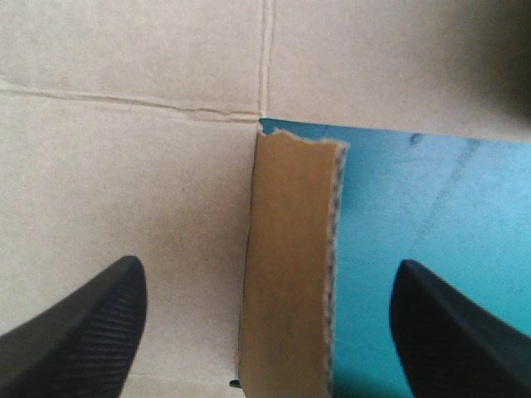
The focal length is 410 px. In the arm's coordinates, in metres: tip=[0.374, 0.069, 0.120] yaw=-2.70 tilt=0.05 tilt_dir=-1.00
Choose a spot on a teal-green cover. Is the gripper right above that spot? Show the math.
Teal-green cover: at (415, 208)
Going straight down, the gripper lands at: (268, 251)
Offset right in the picture ≈ 0.056 m
Offset up in the picture ≈ 0.010 m
Picture right, in the arm's axes = (cos(yaw), sin(yaw)) = (cos(-2.70), sin(-2.70)) = (-0.904, -0.427)
Picture up, in the arm's axes = (-sin(yaw), cos(yaw)) = (0.427, -0.904)
Move = offset right × picture right + offset up × picture up = 0.056 × (-0.904, -0.427) + 0.010 × (0.427, -0.904) = (-0.046, -0.033) m
Target = tip + move = (0.374, 0.069) + (-0.046, -0.033) = (0.328, 0.036) m
Distance to move = √((-0.046)² + (-0.033)²) = 0.057 m
Lined up (within 0.02 m)? 0.057 ≥ 0.02, so no
